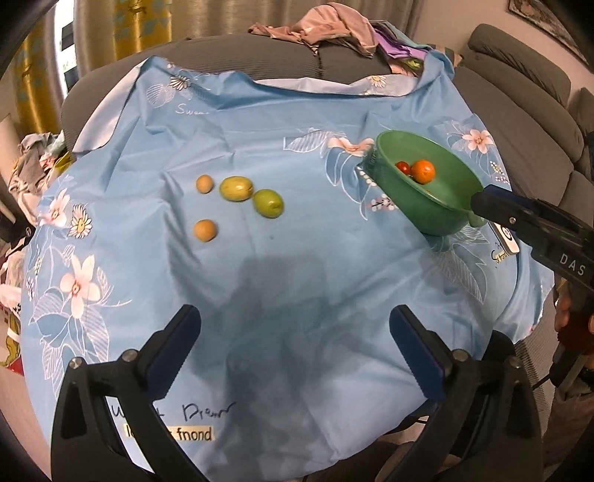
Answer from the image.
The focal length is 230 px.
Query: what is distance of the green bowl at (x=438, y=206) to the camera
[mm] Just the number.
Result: 238
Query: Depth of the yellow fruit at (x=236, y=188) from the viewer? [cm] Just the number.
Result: 27.9
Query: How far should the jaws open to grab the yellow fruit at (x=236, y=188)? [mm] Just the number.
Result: 45
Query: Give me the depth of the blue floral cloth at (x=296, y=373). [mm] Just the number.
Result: 169
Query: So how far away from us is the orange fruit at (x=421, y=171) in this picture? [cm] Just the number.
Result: 35.4
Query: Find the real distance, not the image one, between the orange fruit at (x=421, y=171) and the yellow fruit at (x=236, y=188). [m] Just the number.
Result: 0.318
